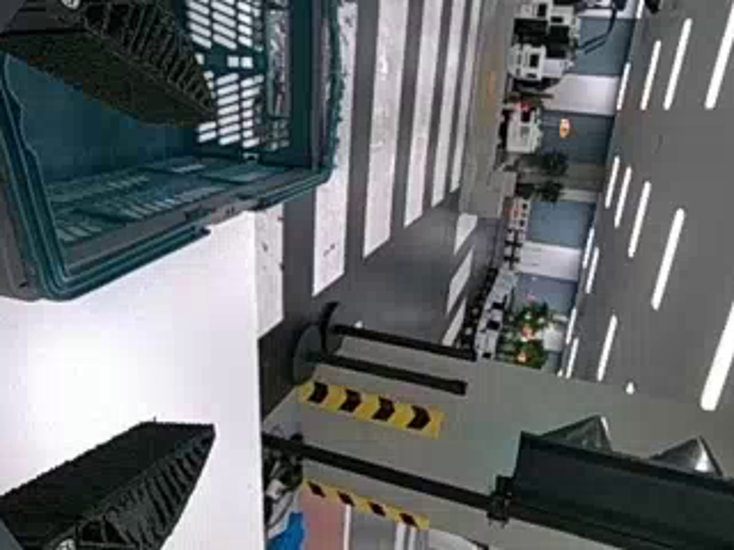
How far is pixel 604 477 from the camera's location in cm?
157.7

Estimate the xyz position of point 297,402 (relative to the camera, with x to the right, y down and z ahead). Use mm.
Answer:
(-376, 697, 2755)

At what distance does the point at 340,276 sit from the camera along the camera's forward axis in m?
3.031

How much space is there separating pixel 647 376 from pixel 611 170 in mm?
7629

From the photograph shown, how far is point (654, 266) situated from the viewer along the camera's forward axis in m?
6.274

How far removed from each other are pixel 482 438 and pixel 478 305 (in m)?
7.852

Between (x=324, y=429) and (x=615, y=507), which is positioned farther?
(x=324, y=429)

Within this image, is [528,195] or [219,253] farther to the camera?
[528,195]

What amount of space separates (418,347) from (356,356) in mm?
520

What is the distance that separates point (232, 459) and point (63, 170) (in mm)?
465

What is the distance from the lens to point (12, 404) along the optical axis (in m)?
0.393

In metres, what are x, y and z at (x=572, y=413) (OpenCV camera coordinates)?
(1.128, 0.764, 2.649)

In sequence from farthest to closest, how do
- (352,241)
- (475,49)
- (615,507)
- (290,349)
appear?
(475,49), (352,241), (290,349), (615,507)

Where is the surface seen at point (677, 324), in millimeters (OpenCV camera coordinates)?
(3254, 519, 4956)

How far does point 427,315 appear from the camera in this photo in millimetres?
5899

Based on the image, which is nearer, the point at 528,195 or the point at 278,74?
the point at 278,74

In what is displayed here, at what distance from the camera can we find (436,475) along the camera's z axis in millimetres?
2606

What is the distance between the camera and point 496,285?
11.905 m

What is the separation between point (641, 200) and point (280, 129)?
28.543 feet

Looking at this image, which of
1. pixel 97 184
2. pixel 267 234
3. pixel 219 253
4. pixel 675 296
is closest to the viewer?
pixel 97 184

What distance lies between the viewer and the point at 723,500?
146.1 centimetres

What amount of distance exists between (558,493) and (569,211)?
43.727ft

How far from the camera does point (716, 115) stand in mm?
4907
